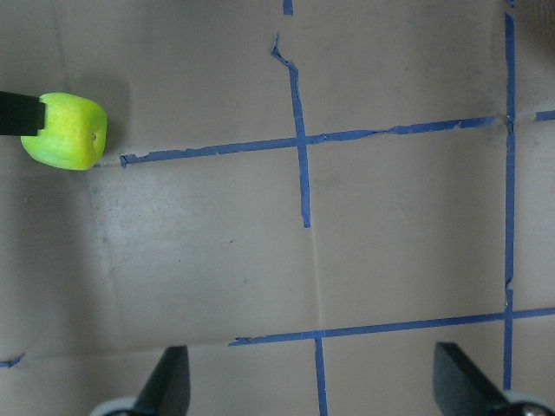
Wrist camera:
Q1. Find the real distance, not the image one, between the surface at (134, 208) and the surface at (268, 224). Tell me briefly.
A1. The distance from the surface at (134, 208) to the surface at (268, 224) is 6.2 in.

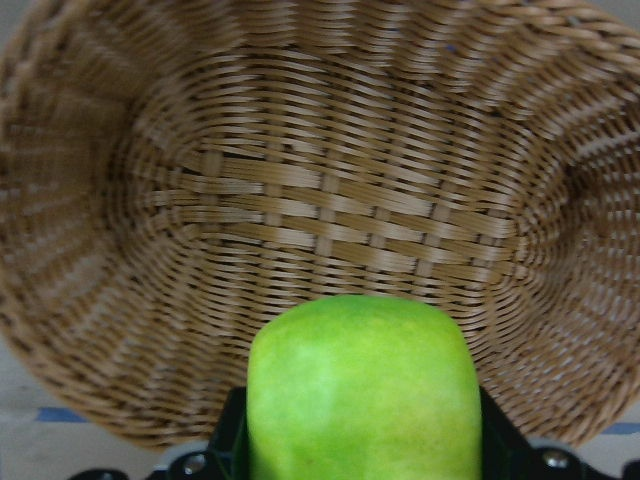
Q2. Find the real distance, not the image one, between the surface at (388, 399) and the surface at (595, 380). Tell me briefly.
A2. The distance from the surface at (388, 399) to the surface at (595, 380) is 7.7 in.

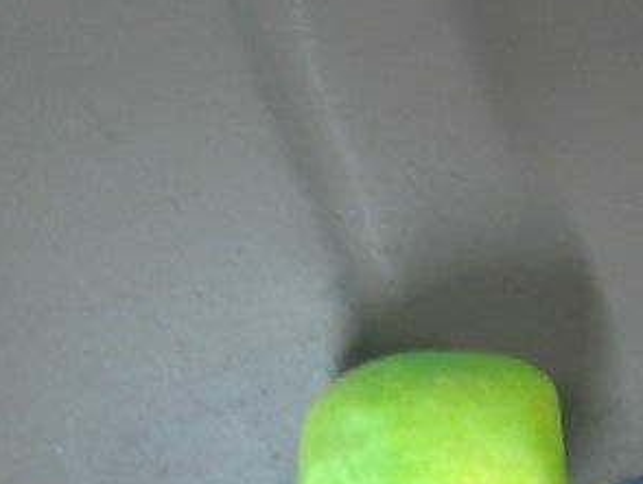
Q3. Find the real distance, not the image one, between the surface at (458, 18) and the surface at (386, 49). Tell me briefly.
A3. The distance from the surface at (458, 18) to the surface at (386, 49) is 0.8 in.

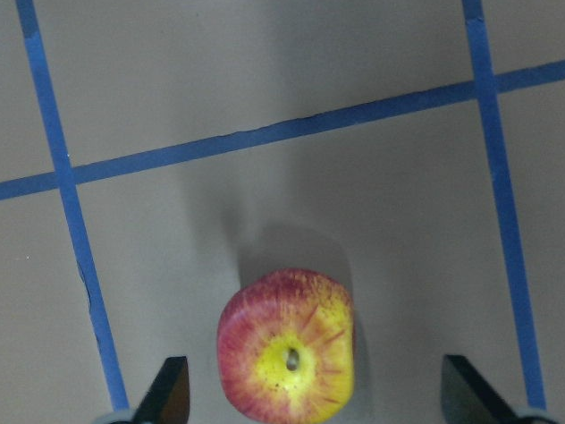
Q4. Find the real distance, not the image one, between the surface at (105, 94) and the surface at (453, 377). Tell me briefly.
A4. The distance from the surface at (105, 94) to the surface at (453, 377) is 8.6 in.

